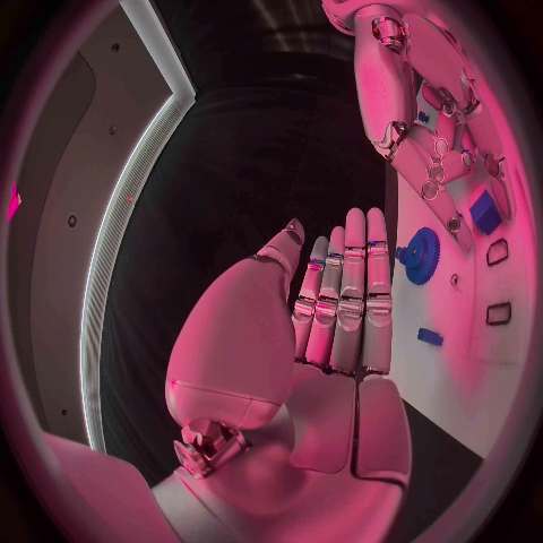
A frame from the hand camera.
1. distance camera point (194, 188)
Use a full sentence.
In this image, the depth of point (194, 188) is roughly 779 mm.
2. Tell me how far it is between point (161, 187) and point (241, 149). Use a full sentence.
As the crow flies, point (161, 187) to point (241, 149) is 643 mm.
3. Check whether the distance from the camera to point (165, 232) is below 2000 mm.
yes
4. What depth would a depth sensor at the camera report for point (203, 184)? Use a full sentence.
Measured from the camera, point (203, 184) is 767 mm away.
